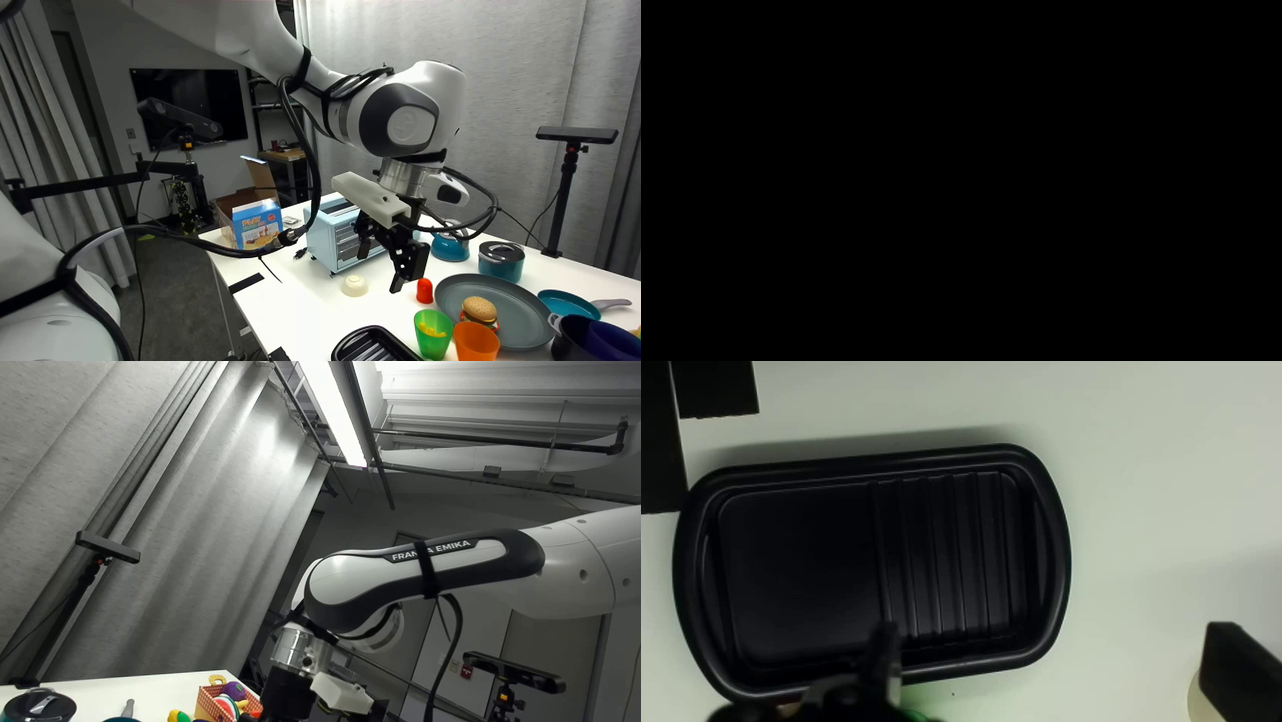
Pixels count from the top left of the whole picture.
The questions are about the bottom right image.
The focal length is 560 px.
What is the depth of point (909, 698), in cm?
40.6
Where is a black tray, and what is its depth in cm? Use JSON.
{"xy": [801, 569], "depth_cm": 37.9}
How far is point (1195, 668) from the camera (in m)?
0.446
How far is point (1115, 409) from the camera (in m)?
0.407
